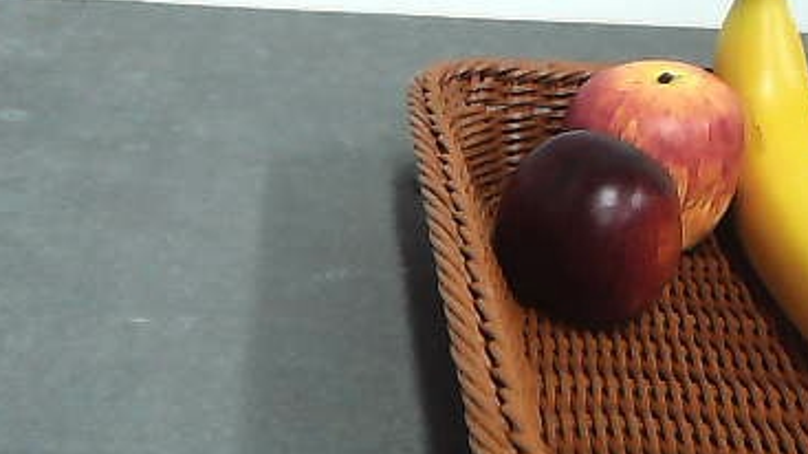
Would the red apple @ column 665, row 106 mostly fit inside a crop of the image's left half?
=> no
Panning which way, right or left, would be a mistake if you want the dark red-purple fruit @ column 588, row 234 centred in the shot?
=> left
